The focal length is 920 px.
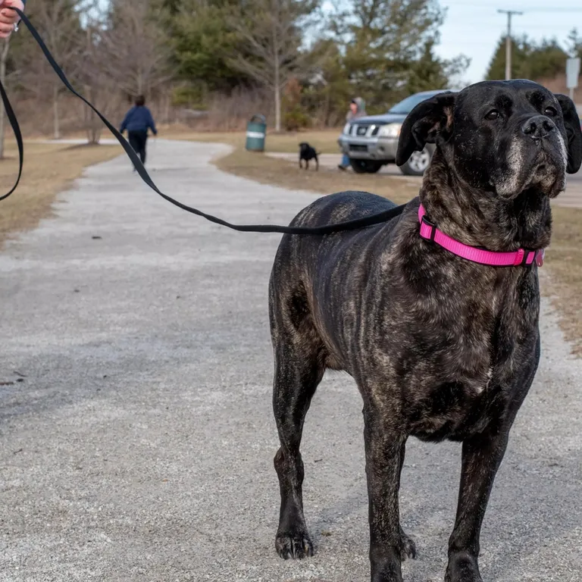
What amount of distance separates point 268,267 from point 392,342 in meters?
7.20

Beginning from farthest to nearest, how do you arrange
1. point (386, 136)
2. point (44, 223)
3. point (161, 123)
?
1. point (161, 123)
2. point (386, 136)
3. point (44, 223)

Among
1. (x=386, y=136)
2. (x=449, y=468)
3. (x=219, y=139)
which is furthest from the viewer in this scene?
(x=219, y=139)

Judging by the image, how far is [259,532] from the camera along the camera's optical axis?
3.87m

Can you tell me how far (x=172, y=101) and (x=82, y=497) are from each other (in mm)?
72352

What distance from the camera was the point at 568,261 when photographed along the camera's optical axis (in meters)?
10.4

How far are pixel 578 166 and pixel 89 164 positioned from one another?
92.7ft

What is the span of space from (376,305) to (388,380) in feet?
0.86

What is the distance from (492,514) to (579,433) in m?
1.26

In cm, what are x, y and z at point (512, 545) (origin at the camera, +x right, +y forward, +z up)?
(89, 372, -103)

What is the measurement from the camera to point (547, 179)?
9.77ft

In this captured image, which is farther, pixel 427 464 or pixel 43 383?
pixel 43 383

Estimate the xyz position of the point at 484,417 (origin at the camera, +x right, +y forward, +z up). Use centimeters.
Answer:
(65, 310, -43)

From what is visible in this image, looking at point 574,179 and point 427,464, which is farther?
point 574,179

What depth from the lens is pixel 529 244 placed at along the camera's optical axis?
10.2 feet

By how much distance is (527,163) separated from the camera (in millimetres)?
2941

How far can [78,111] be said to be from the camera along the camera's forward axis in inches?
2813

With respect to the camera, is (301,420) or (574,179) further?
(574,179)

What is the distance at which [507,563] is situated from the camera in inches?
141

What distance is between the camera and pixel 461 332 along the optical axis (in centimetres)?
301

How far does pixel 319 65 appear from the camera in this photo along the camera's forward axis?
6525 centimetres

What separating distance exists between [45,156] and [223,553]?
36665 millimetres

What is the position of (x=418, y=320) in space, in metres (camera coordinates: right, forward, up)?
(0.42, 3.03, -0.10)
